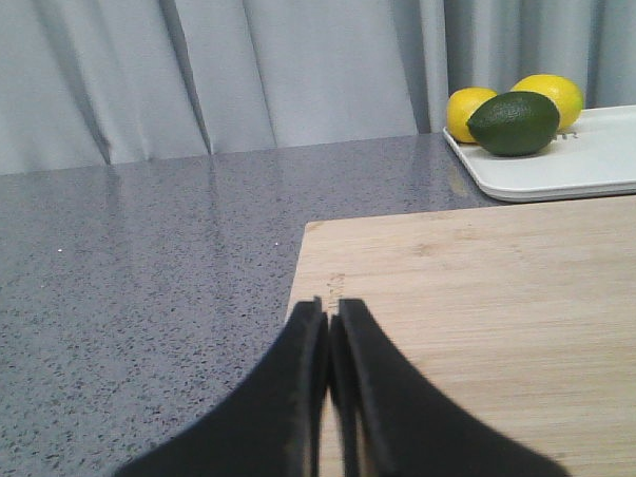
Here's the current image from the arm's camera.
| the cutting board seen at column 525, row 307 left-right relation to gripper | Right |
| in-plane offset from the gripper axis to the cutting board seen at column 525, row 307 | 96 millimeters to the right, 57 millimeters down |
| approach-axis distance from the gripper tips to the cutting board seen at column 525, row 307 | 120 millimeters |
